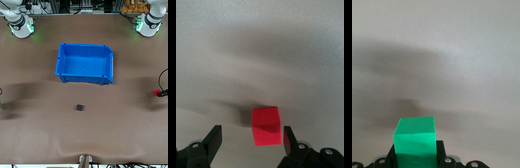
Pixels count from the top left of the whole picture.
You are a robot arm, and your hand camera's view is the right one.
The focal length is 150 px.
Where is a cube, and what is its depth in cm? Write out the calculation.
Pixel: (415, 144)
Edges: (394, 144), (435, 142)
Size in pixels = sqrt((435 - 394)^2 + (144 - 142)^2) = 41 px
Physical size ≈ 3.5 cm
Depth = focal length * physical size / size in pixels = 150 * 3.5 / 41 = 12.8 cm
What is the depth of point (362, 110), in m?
0.22
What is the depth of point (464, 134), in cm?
22.8
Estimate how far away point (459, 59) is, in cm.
20.1
